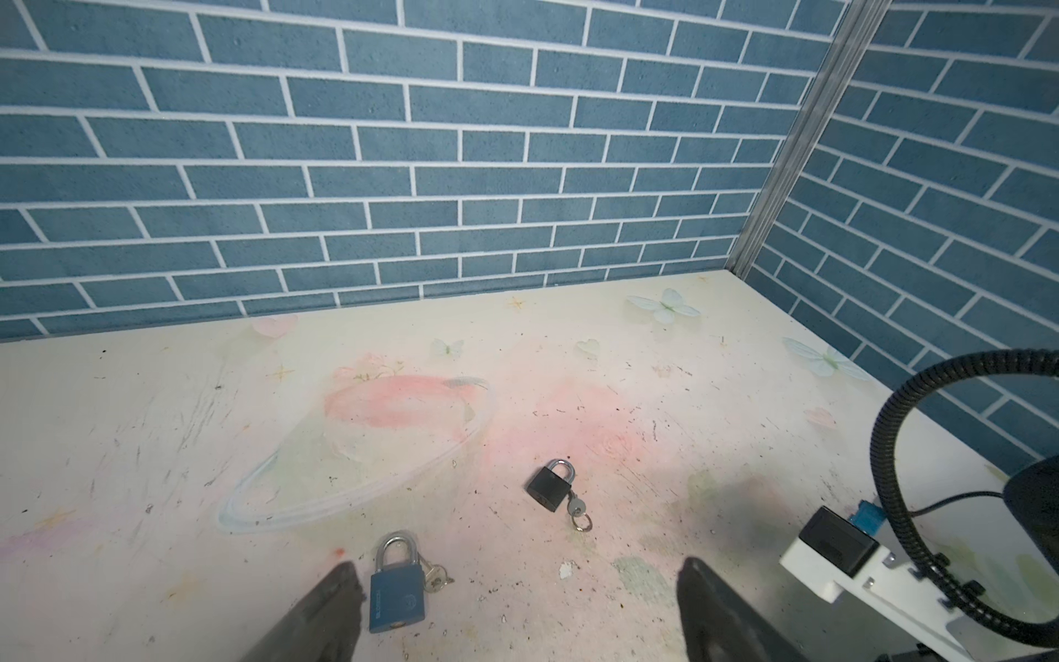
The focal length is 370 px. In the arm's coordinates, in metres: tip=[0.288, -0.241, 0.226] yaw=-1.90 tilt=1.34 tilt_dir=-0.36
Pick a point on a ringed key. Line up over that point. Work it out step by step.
Ringed key: pixel (578, 507)
Going straight down, the gripper lands: below the picture
Offset right in the picture ≈ 0.090 m
Offset up in the picture ≈ 0.142 m
Picture right, in the arm's axes = (cos(yaw), sin(yaw)) = (cos(-1.90), sin(-1.90)) = (-0.323, -0.946)
Picture up, in the arm's axes = (-sin(yaw), cos(yaw)) = (0.946, -0.323)
Move = offset right * picture right + offset up * picture up = 0.090 * (-0.323, -0.946) + 0.142 * (0.946, -0.323) = (0.105, -0.131) m
Goal = tip + move = (0.288, -0.241) + (0.105, -0.131) = (0.393, -0.372) m
Length of the move = sqrt(0.105^2 + (-0.131)^2) = 0.168 m
Lined up before the move (within 0.02 m)? 0.168 >= 0.02, so no
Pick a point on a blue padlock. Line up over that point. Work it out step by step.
Blue padlock: pixel (395, 596)
Going straight down, the gripper lands: below the picture
Offset right in the picture ≈ -0.058 m
Offset up in the picture ≈ 0.066 m
Picture right, in the arm's axes = (cos(yaw), sin(yaw)) = (cos(-1.90), sin(-1.90)) = (-0.323, -0.946)
Picture up, in the arm's axes = (-sin(yaw), cos(yaw)) = (0.946, -0.323)
Move = offset right * picture right + offset up * picture up = -0.058 * (-0.323, -0.946) + 0.066 * (0.946, -0.323) = (0.081, 0.034) m
Goal = tip + move = (0.288, -0.241) + (0.081, 0.034) = (0.369, -0.207) m
Length of the move = sqrt(0.081^2 + 0.034^2) = 0.088 m
Lined up before the move (within 0.02 m)? 0.088 >= 0.02, so no
